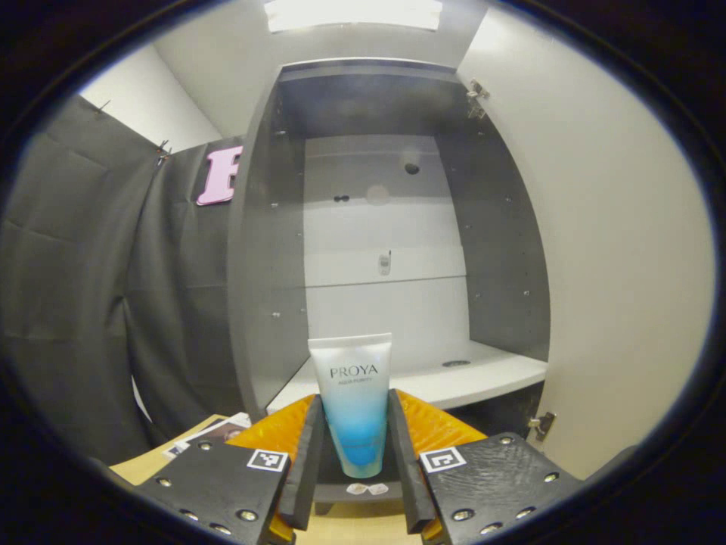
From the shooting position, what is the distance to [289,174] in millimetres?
418

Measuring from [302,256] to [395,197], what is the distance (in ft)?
0.897

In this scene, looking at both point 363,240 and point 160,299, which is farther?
point 160,299

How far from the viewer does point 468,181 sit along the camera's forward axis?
449 millimetres

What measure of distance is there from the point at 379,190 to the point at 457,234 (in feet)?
0.731

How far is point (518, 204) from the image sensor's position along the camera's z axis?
0.974ft

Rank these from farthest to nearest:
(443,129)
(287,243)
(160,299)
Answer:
1. (160,299)
2. (443,129)
3. (287,243)

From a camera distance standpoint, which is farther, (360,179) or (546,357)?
(360,179)

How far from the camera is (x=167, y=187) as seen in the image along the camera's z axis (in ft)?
2.472

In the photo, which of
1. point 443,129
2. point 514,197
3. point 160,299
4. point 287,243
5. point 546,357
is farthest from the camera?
point 160,299

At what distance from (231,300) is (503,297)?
0.409 metres

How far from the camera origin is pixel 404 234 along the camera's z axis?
540mm

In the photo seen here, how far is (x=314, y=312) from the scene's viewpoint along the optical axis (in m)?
0.504

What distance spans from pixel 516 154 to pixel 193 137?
2.192 meters

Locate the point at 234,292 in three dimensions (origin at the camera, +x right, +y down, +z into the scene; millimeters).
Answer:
(-131, 23, 221)

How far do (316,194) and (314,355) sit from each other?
498 mm

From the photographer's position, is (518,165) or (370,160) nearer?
(518,165)

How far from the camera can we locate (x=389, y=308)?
20.18 inches

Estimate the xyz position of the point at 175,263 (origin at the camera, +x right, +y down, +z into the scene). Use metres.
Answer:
(-0.705, -0.045, 0.713)

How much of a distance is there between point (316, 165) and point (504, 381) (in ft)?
2.104

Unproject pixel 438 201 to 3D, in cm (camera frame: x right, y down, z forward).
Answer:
(18.8, -20.0, 55.8)

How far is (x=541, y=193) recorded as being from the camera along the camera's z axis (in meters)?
0.233

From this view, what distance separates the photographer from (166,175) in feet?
2.491
